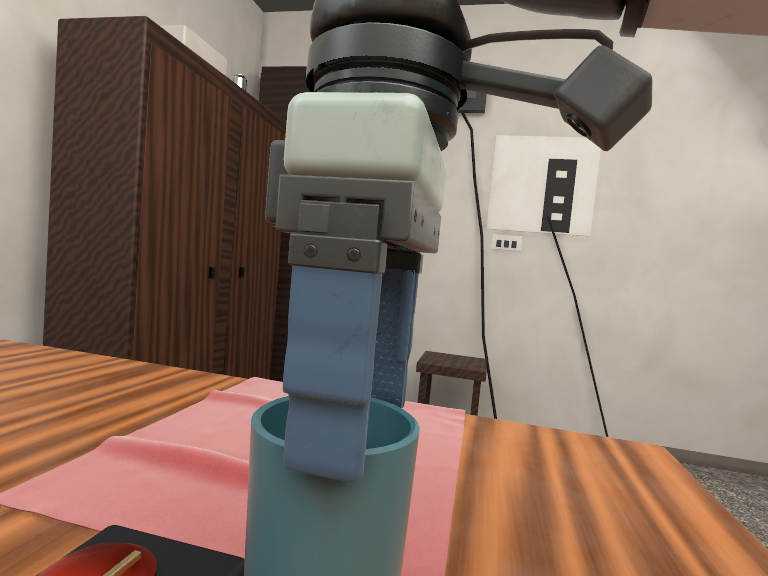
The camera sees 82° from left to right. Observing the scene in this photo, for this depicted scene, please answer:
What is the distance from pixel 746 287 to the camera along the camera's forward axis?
2441mm

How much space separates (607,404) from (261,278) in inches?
83.63

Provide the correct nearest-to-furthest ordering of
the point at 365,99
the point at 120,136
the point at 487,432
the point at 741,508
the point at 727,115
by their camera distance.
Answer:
the point at 365,99
the point at 487,432
the point at 120,136
the point at 741,508
the point at 727,115

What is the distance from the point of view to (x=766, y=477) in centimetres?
244.6

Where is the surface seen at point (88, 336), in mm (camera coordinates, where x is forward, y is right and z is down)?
(1541, -1028, 169)

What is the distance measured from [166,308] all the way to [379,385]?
1.646 m

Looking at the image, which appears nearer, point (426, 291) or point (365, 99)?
point (365, 99)

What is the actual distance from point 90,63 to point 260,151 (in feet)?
2.664

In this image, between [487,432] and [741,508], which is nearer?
[487,432]

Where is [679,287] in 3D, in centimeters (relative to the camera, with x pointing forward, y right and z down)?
(251.4, 167.7, -0.3)

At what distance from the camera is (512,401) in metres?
2.740

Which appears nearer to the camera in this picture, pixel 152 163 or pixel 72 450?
pixel 72 450

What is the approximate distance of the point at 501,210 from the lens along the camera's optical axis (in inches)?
106.55

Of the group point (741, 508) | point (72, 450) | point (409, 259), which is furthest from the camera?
point (741, 508)

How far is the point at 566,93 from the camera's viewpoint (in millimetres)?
155

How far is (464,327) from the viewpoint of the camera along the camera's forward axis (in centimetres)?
278.7

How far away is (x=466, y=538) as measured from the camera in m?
0.379

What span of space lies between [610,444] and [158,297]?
152.6 centimetres

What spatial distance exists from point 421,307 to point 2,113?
2159 millimetres

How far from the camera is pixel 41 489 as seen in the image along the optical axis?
39.2cm

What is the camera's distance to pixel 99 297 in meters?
1.525

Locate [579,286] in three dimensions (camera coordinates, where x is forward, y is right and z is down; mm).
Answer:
(2630, 1161, -9)

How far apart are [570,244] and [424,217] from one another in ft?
8.855
